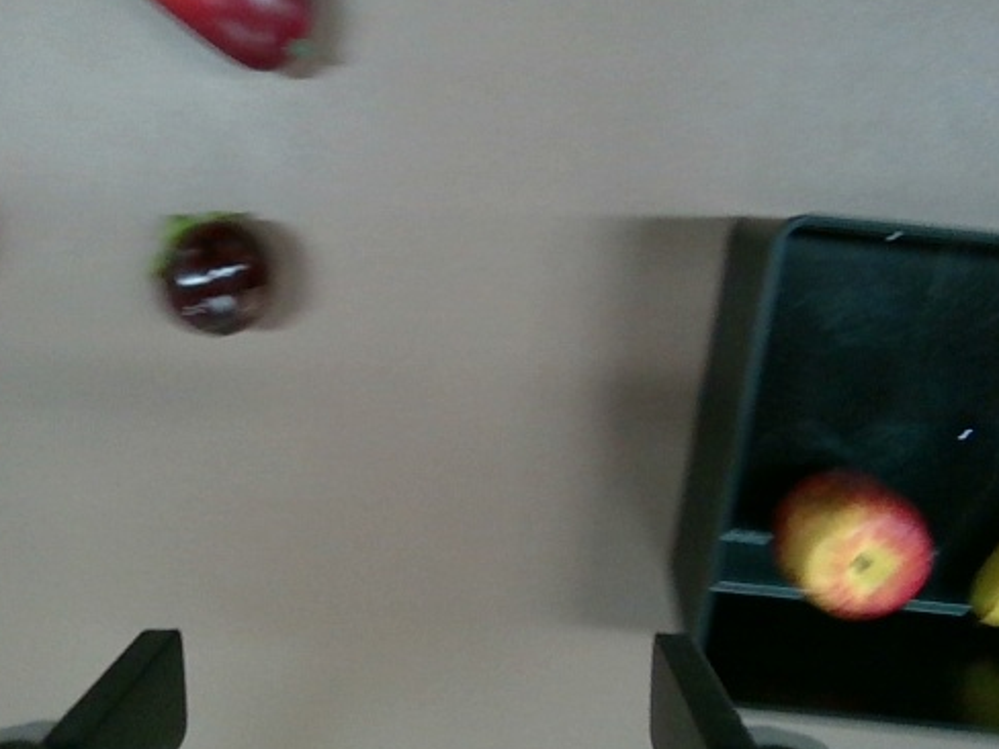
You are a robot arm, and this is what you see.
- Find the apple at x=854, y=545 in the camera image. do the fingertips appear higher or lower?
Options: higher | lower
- lower
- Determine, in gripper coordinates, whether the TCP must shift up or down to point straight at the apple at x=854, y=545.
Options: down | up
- down
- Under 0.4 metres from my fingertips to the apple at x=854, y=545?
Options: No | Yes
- Yes
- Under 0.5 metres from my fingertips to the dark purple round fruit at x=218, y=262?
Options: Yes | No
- Yes
